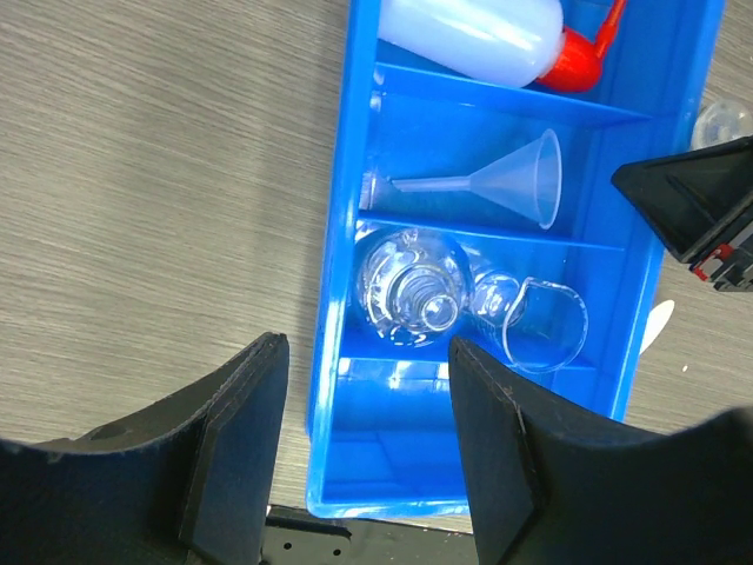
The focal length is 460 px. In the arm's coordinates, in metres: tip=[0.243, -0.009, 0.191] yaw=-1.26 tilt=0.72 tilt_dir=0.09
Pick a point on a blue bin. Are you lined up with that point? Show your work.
Blue bin: at (417, 120)
Where the gripper would land if lowered vertically: (334, 289)
Gap right in the image ≈ 0.066 m
Gap up in the image ≈ 0.097 m
Image right, in the arm's axes = (cos(yaw), sin(yaw)) = (cos(-1.26), sin(-1.26)) = (0.306, -0.952)
Image up, in the arm's axes = (-sin(yaw), cos(yaw)) = (0.952, 0.306)
Move = gap right × image right + gap up × image up = 0.066 × (0.306, -0.952) + 0.097 × (0.952, 0.306) = (0.113, -0.033) m
Target = tip + move = (0.243, -0.009) + (0.113, -0.033) = (0.356, -0.042) m
Distance to move = √(0.113² + (-0.033)²) = 0.118 m
Lined up (within 0.02 m)? 0.118 ≥ 0.02, so no
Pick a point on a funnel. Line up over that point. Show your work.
Funnel: at (521, 181)
Where the gripper would land if lowered vertically: (334, 289)
Gap right in the image ≈ 0.126 m
Gap up in the image ≈ 0.056 m
Image right, in the arm's axes = (cos(yaw), sin(yaw)) = (cos(-1.26), sin(-1.26)) = (0.306, -0.952)
Image up, in the arm's axes = (-sin(yaw), cos(yaw)) = (0.952, 0.306)
Move = gap right × image right + gap up × image up = 0.126 × (0.306, -0.952) + 0.056 × (0.952, 0.306) = (0.092, -0.103) m
Target = tip + move = (0.243, -0.009) + (0.092, -0.103) = (0.335, -0.112) m
Distance to move = √(0.092² + (-0.103)²) = 0.138 m
Lined up before moving (within 0.02 m)? 0.138 ≥ 0.02, so no
